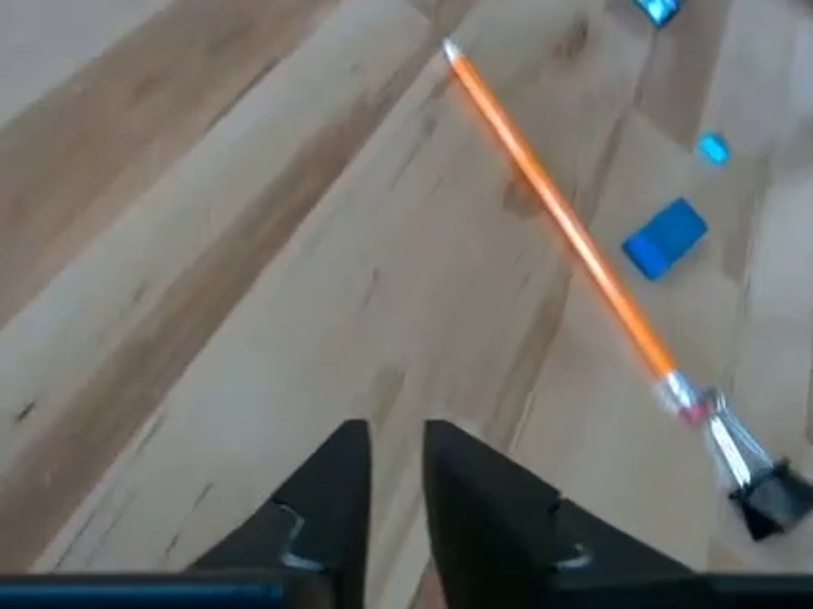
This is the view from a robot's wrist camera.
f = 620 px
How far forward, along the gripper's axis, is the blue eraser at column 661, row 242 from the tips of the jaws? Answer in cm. 17.0 centimetres.
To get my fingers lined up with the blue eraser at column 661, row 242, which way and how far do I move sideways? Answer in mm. 125 millimetres to the right.
